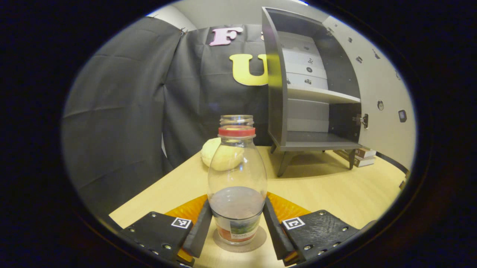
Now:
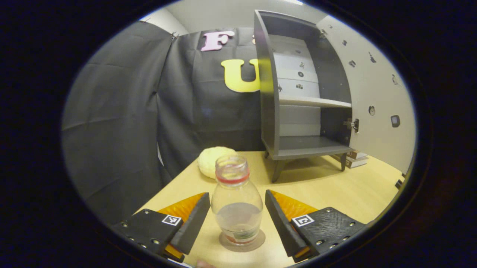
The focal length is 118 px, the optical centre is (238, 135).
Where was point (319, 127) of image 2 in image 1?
[328, 124]
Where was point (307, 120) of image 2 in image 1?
[315, 116]
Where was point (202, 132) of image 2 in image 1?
[207, 124]
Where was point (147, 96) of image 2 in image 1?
[155, 87]
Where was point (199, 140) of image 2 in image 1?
[205, 132]
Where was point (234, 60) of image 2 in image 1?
[243, 55]
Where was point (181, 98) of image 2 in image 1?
[188, 89]
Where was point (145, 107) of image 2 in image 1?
[151, 97]
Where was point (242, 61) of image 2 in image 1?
[250, 55]
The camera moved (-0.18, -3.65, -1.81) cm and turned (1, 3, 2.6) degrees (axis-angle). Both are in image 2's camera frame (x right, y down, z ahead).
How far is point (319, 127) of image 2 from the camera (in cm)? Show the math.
Same point in image 1: (328, 124)
Lens distortion: too large to triangulate
Depth: about 60.4 cm
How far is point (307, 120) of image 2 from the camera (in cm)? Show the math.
Same point in image 1: (315, 116)
Lens distortion: too large to triangulate
Depth: about 60.3 cm
